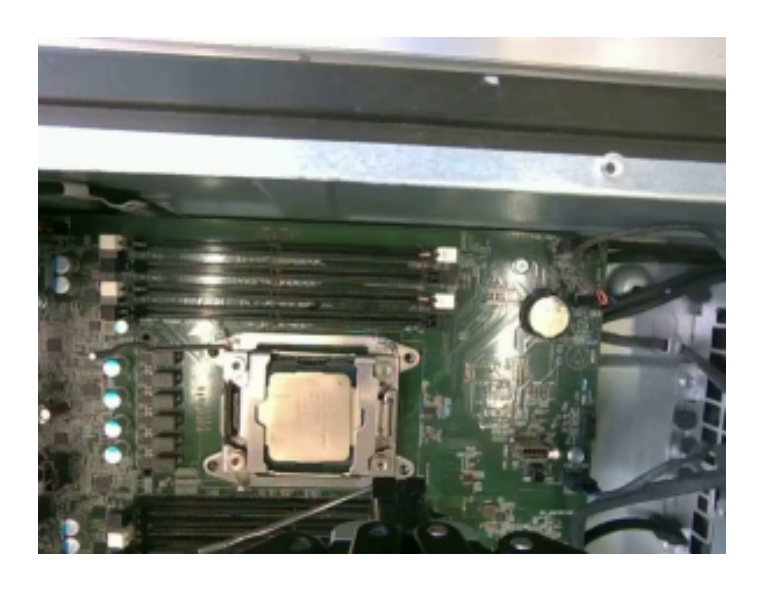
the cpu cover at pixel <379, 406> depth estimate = 9 in
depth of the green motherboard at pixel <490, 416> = 9 in
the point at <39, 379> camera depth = 9 in
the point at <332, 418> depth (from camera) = 9 in
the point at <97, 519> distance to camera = 9 in
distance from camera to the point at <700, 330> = 10 in
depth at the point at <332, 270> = 9 in
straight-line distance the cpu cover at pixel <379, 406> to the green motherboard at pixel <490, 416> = 2 in
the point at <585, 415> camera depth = 9 in
